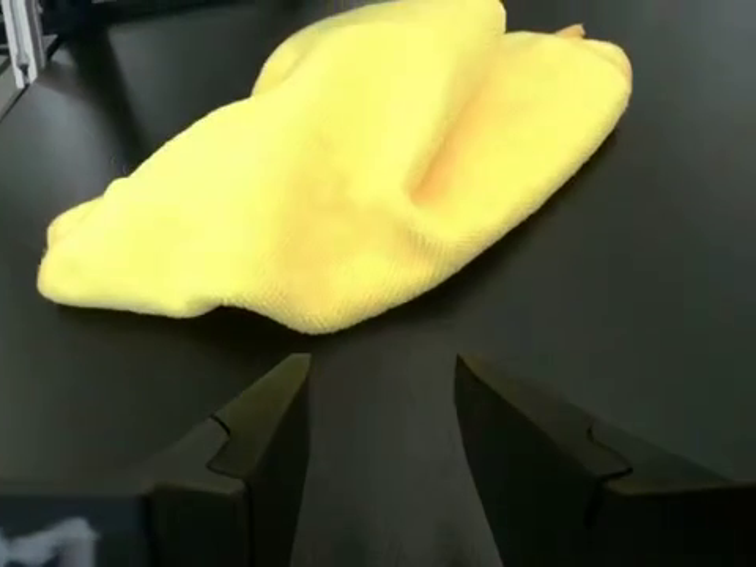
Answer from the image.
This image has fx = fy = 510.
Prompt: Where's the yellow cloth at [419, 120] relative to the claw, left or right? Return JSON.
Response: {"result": "right"}

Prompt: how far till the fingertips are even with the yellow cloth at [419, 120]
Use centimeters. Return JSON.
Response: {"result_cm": 11.8}

